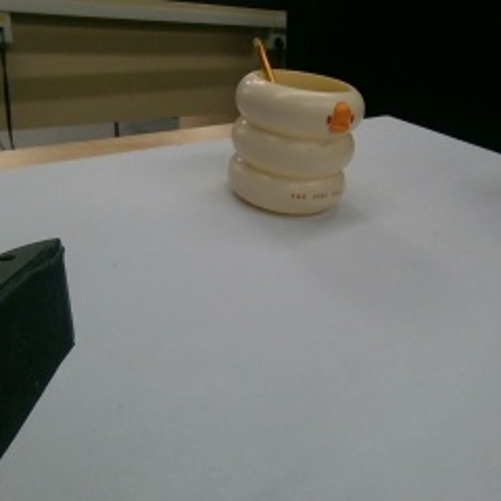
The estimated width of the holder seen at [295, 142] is 10 centimetres.
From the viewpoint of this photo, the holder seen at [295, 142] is 34 centimetres away.
